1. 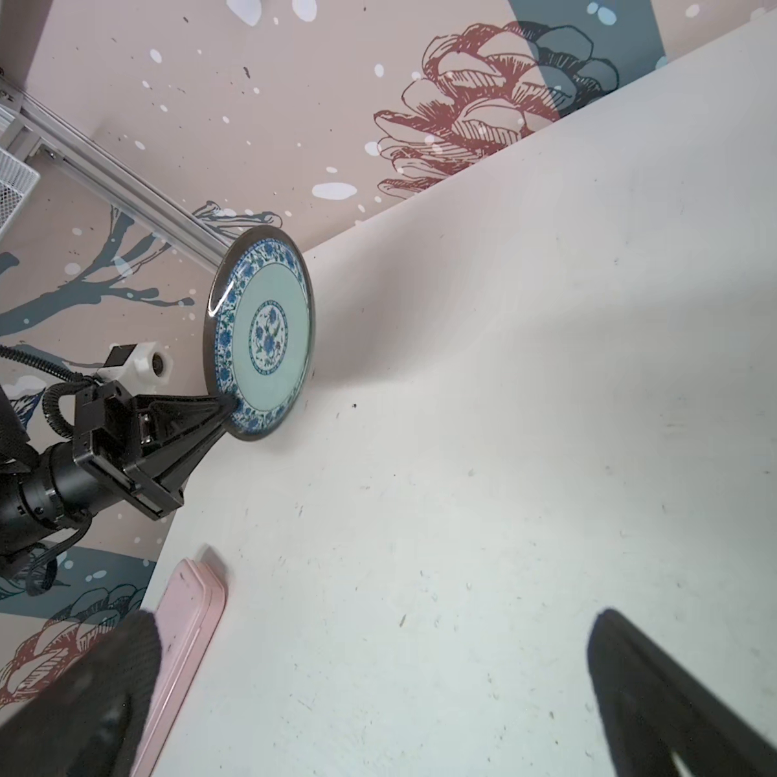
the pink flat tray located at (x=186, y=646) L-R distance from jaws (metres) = left by 0.179
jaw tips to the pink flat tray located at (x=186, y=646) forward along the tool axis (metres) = 0.208
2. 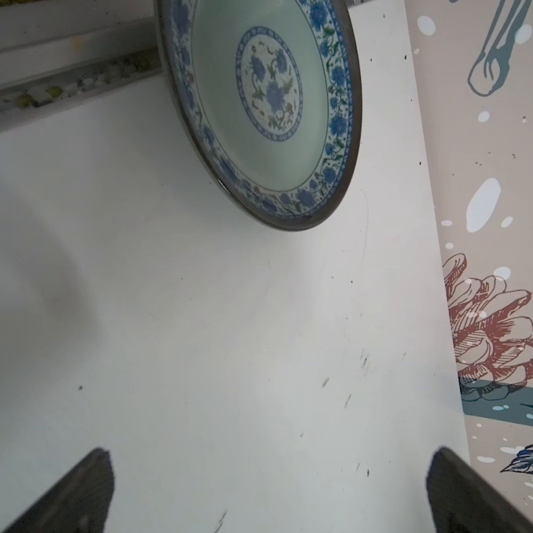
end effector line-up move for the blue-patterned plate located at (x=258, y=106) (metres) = left by 0.003; up by 0.079
